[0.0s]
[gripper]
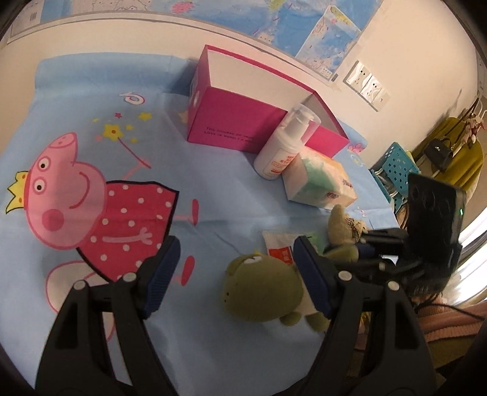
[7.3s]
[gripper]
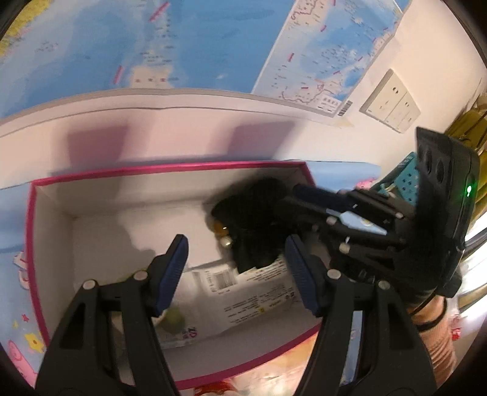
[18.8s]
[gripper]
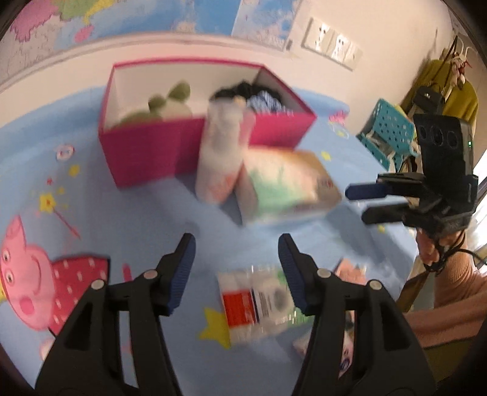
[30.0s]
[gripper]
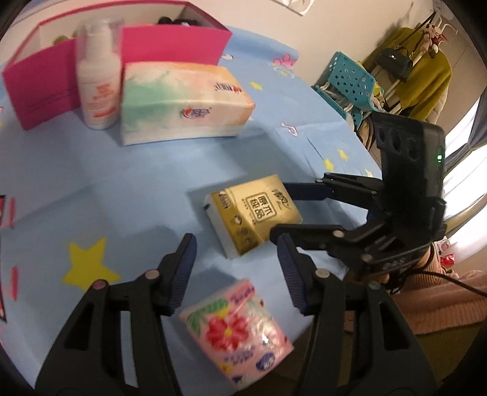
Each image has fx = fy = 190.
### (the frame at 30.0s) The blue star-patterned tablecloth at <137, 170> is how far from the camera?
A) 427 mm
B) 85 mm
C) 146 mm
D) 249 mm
C

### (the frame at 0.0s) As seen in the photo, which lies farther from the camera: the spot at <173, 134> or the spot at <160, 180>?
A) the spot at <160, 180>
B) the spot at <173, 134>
B

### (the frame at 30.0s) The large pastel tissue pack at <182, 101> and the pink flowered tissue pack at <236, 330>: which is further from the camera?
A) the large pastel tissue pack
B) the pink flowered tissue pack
A

